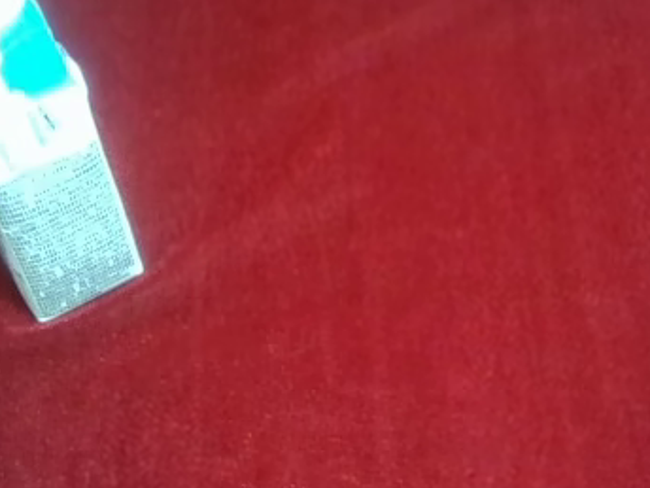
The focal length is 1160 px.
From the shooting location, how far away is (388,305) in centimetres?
41.5

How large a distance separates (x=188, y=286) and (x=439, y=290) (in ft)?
0.30

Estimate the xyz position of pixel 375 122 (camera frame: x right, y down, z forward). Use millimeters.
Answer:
(20, -49, 463)

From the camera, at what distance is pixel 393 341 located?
16.01 inches

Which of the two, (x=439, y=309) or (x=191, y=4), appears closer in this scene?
(x=439, y=309)

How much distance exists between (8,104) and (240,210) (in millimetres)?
118

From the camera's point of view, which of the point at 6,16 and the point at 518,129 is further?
the point at 518,129

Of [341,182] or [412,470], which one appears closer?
[412,470]

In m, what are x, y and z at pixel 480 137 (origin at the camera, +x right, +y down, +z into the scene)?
(0.062, -0.042, 0.457)

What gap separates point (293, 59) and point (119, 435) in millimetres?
178

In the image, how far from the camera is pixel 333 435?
0.39 metres

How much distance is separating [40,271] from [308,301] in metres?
0.09

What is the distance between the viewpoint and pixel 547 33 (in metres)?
0.49

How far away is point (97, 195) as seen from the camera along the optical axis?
381 millimetres

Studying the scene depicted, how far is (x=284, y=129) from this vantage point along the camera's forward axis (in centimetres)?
46.4

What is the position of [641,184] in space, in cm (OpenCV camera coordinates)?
(12.1, -2.3, 44.0)

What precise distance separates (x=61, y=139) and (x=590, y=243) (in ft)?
0.64

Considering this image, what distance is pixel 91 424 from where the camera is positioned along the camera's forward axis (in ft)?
1.29

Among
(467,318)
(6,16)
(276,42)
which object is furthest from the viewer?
(276,42)

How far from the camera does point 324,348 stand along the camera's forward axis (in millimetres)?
406

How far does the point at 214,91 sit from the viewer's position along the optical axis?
1.561ft

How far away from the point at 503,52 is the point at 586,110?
1.76 inches

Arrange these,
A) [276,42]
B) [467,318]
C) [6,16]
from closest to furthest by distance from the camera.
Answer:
1. [6,16]
2. [467,318]
3. [276,42]
